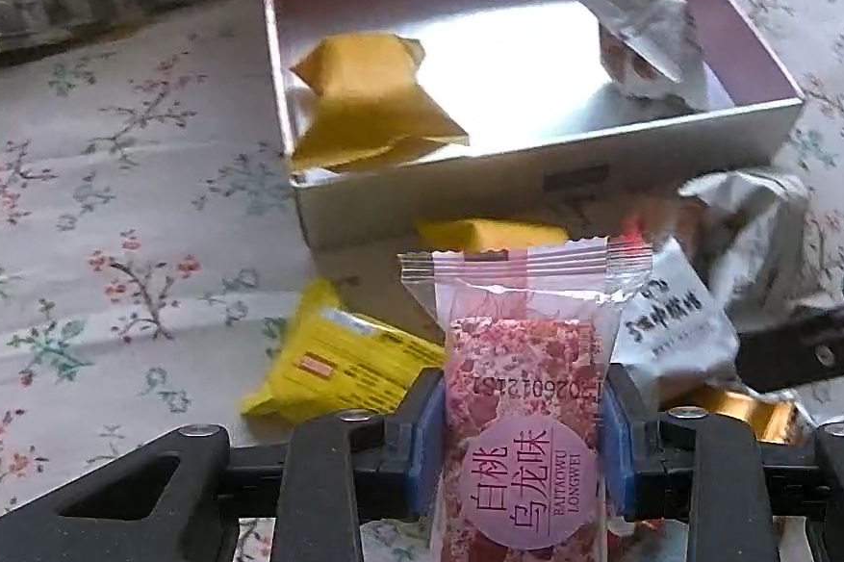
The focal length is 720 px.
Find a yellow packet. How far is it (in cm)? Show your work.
Pixel: (497, 229)
Edge pixels: (420, 236), (568, 236)
Apparent size = 568 - 420 = 148 px
True size: about 6.2 cm
Depth = focal length * true size / apparent size = 720 * 6.2 / 148 = 30.2 cm
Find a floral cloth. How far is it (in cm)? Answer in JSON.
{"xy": [117, 265], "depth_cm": 29.0}
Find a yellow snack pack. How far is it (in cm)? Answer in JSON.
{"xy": [373, 113], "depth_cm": 29.2}
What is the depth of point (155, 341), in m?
0.272
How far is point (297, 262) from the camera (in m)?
0.308
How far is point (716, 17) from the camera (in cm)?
40.6
